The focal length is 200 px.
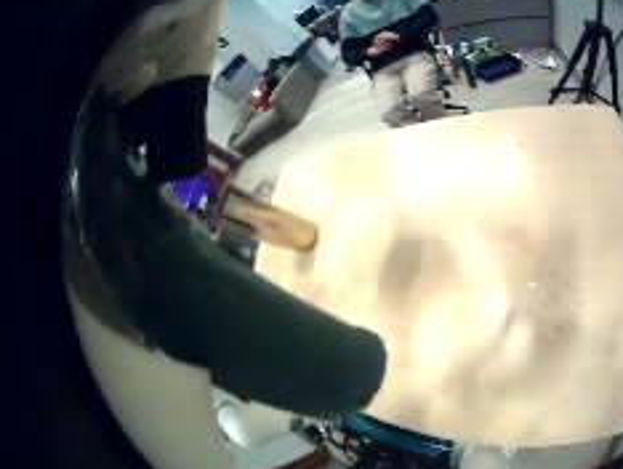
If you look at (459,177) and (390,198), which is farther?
(390,198)

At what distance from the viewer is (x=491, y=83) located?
2.737ft

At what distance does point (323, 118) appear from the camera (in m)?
2.344

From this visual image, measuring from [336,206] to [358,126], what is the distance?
1531 millimetres

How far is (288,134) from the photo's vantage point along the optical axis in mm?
2909

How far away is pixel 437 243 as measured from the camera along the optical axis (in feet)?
1.124

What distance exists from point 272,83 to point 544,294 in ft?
12.154

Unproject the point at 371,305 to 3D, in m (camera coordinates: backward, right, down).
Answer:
(-0.433, 0.123, 0.161)

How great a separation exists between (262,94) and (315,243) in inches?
125.73

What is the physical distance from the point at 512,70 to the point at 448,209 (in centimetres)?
170.7

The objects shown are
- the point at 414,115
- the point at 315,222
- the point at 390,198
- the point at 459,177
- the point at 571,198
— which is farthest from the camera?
the point at 414,115

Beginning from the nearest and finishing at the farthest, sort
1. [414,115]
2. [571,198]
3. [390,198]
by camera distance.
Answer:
1. [571,198]
2. [390,198]
3. [414,115]

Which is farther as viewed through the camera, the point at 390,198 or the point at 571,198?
the point at 390,198

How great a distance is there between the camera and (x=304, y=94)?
2.758 metres

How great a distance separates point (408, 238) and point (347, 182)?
28.4cm

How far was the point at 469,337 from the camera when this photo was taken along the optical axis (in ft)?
0.829

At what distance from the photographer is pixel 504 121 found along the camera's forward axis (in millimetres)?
266

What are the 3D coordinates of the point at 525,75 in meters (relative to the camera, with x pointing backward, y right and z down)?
(-0.603, 1.392, -1.273)

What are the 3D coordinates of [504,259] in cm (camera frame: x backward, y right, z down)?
(-23.1, 32.0, 5.3)

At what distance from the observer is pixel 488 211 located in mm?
271

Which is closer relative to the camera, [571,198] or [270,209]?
[571,198]

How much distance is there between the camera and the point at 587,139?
0.100 meters

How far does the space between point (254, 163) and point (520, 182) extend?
375.7 cm
